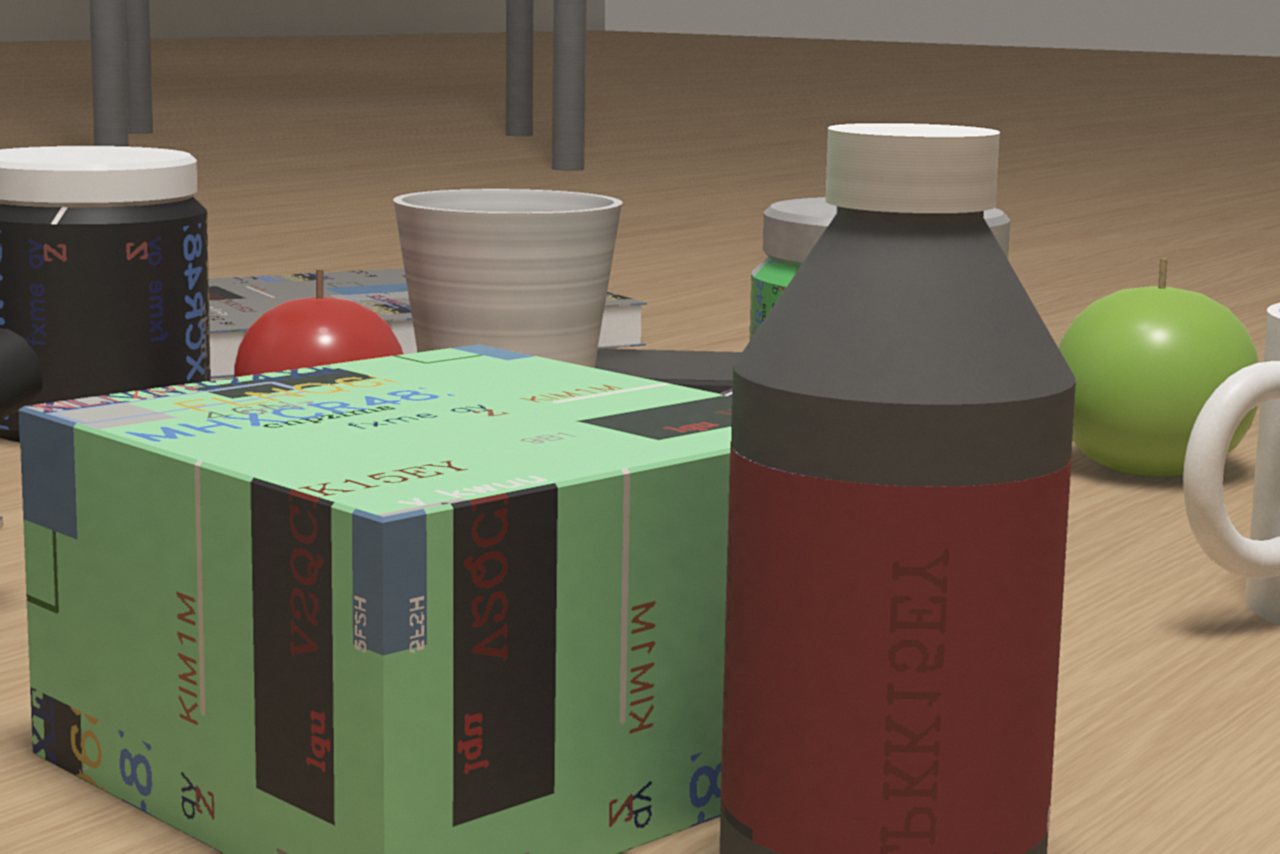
the cup seen at <508, 269> vs the box seen at <386, 604> farther ... the cup
the surface at <369, 361> vs the surface at <566, 694> farther ... the surface at <369, 361>
the jar seen at <104, 269> vs the bottle seen at <897, 525> farther ... the jar
the surface at <223, 531> vs the surface at <591, 228> farther ... the surface at <591, 228>
the surface at <643, 125> vs the surface at <1212, 318> farther ... the surface at <643, 125>
distance between the surface at <566, 694> and the surface at <591, 228> ... 39.4 centimeters
